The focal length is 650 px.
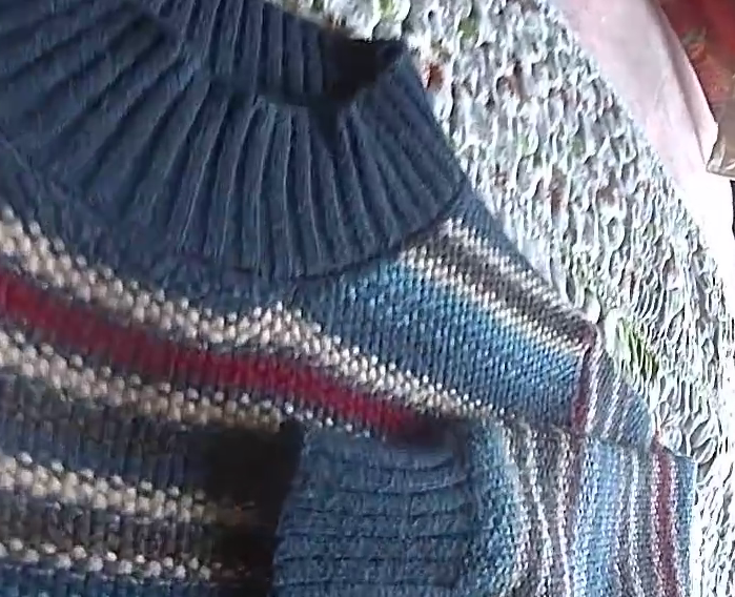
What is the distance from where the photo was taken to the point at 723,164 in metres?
0.576

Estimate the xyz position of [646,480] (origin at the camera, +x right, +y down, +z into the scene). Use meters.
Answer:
(0.141, 0.089, 0.294)

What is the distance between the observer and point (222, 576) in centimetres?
13.5

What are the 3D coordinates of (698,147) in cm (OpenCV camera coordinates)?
(31.8, -16.5, 56.9)

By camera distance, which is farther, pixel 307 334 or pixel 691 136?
pixel 691 136

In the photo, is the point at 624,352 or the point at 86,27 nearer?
the point at 86,27

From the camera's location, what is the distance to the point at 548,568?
0.217 meters

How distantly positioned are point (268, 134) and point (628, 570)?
0.249 m

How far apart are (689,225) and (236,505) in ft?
1.556

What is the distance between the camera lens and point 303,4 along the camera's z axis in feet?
0.603

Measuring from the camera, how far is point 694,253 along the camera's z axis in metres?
0.491

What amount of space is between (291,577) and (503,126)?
201 mm

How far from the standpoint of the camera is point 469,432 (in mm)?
200

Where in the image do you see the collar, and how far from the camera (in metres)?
[181, 94], 0.145 metres

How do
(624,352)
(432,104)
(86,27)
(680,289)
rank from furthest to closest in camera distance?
(680,289) > (624,352) > (432,104) > (86,27)

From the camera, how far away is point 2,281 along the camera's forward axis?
0.360ft

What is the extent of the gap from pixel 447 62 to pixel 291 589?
0.638 feet

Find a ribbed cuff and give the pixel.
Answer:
(370, 567)

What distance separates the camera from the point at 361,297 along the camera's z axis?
0.599 ft
